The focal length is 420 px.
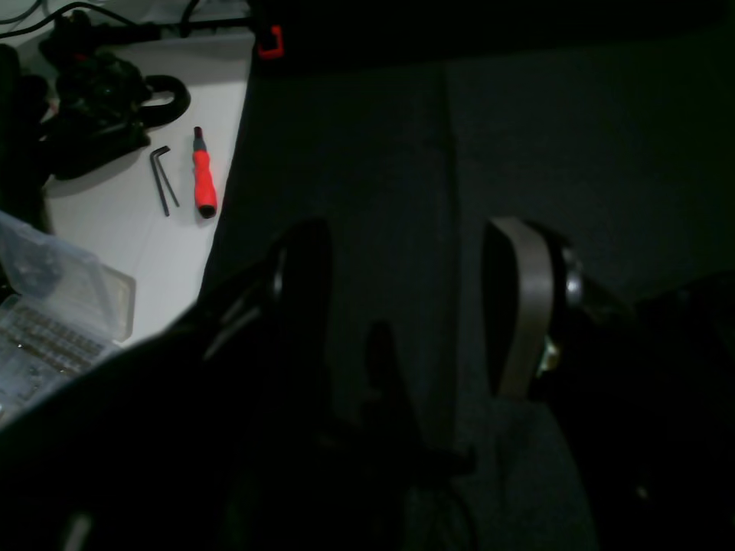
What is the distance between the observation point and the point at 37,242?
31.4cm

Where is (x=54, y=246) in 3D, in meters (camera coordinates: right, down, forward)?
(-0.213, -0.019, 0.313)

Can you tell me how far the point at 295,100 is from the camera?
0.472m

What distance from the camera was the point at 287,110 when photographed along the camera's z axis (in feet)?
1.529

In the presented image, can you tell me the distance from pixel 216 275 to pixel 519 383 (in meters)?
0.342

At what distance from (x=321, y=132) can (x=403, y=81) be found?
105 millimetres

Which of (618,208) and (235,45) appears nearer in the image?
(618,208)

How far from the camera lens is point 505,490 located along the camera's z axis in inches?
9.82

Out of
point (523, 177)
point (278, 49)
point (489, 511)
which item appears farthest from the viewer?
point (278, 49)

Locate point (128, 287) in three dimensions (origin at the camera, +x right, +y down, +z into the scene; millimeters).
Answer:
(-209, 11, 397)

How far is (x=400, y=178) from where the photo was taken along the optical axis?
1.262 ft

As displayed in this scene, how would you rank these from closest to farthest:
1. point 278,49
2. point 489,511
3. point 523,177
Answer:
point 489,511 < point 523,177 < point 278,49

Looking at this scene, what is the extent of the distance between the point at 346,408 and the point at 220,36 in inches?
20.18

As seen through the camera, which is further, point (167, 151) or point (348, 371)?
point (167, 151)

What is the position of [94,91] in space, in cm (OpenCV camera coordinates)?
(-25.5, -17.4, 42.7)

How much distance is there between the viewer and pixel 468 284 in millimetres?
319

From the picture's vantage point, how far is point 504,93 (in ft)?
1.324

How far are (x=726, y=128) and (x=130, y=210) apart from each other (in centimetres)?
56.3

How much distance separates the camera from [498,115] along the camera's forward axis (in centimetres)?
39.2

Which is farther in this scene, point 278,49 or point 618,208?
point 278,49

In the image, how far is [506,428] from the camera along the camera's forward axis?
0.265m

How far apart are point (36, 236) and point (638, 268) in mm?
432

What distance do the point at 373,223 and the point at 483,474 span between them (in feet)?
0.713
